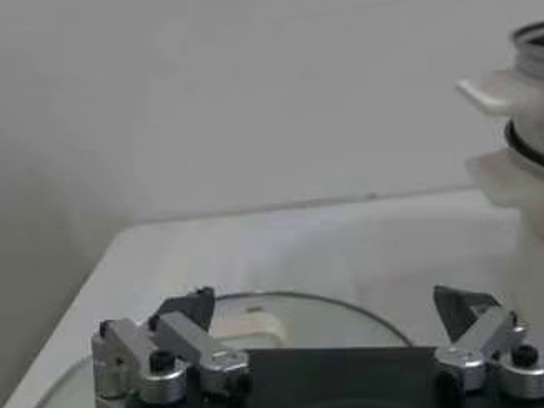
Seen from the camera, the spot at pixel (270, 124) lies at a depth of 66.8 cm.
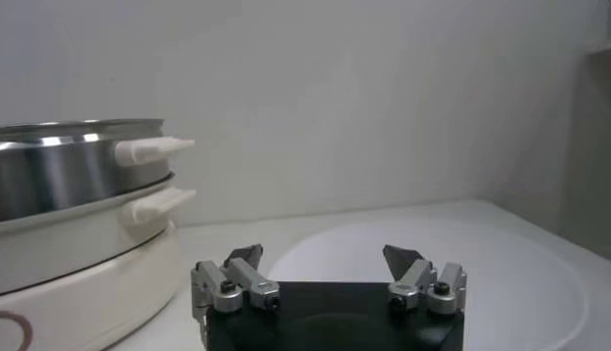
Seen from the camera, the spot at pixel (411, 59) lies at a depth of 65.5 cm.
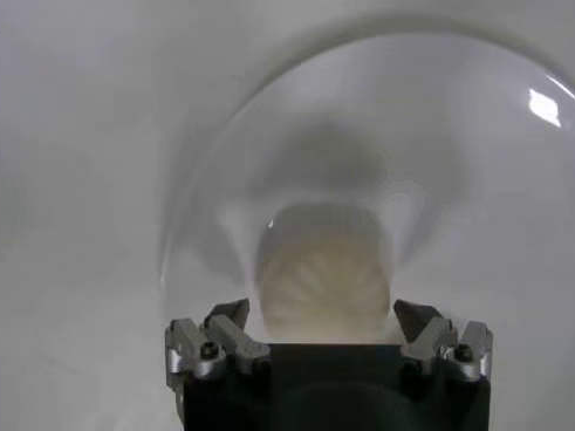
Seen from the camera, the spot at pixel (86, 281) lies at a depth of 25.1 cm.
